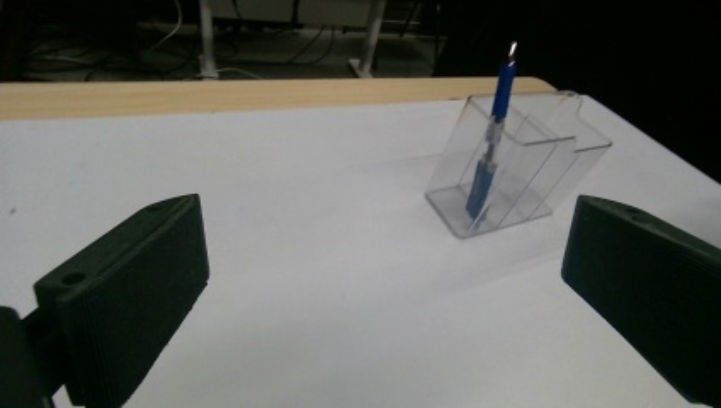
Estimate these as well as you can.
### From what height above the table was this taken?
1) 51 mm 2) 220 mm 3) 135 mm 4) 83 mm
2

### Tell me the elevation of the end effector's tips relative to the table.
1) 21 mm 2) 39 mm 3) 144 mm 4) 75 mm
3

